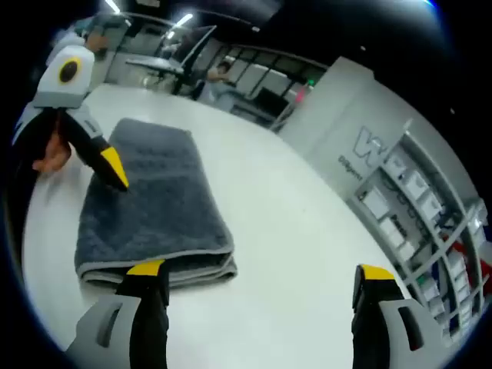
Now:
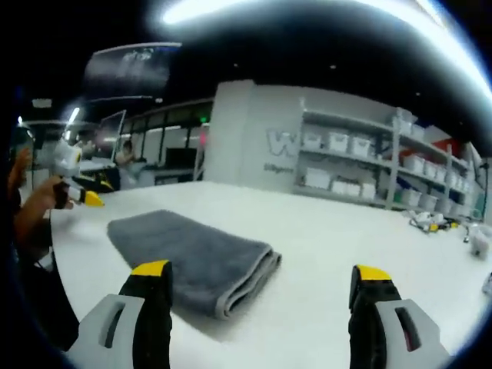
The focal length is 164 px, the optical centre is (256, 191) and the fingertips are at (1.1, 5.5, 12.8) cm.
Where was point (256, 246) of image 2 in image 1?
[217, 236]
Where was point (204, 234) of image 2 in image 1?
[186, 179]
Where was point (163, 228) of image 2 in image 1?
[159, 149]
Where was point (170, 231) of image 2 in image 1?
[162, 156]
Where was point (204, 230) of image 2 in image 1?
[194, 176]
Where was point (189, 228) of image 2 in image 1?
[181, 163]
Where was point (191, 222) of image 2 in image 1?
[194, 159]
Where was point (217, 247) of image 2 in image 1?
[181, 203]
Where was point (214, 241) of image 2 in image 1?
[186, 194]
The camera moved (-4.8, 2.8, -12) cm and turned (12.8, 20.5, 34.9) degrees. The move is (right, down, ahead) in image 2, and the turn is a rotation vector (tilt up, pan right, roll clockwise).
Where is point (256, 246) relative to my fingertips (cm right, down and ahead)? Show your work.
In image 1: (217, 236)
Lens distortion: small
Without the rotation = (217, 236) rotated by (-12.8, -20.5, -34.9) degrees = (198, 325)
Parallax in y = 325 - 246 = 79 px
Pixels from centre = 325 - 191 = 134 px
Depth = (focal length * move down - pixels from centre * move ahead) / parallax = (164 * 2.8 - 134 * (-12)) / 79 = (459.2 - (-1608)) / 79 = 2067.2 / 79 = 26.2 cm
Right of the camera ≈ -0.1 cm
Down from the camera ≈ 9.1 cm
Offset = (right, down, depth) - fingertips = (-0.1, 9.1, 26.2) - (1.1, 5.5, 12.8) = (-1.2, 3.6, 13.4) cm
If I closed now, would that point be between the fingertips? no
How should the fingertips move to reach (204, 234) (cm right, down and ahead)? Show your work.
In image 1: (186, 179)
Lens distortion: small
Without the rotation = (186, 179) rotated by (-12.8, -20.5, -34.9) degrees = (119, 293)
Parallax in x = 119 - 204 = -85 px
Pixels from centre = 119 - 256 = -137 px
Depth = (focal length * move right - pixels from centre * move ahead) / parallax = (164 * (-4.8) - (-137) * (-12)) / (-85) = (-787.2 - 1644) / (-85) = -2431.2 / (-85) = 28.6 cm
Right of the camera ≈ -9.8 cm
Down from the camera ≈ 8.0 cm
Offset = (right, down, depth) - fingertips = (-9.8, 8.0, 28.6) - (1.1, 5.5, 12.8) = (-10.9, 2.5, 15.8) cm
If I closed now, would that point be between the fingertips? no
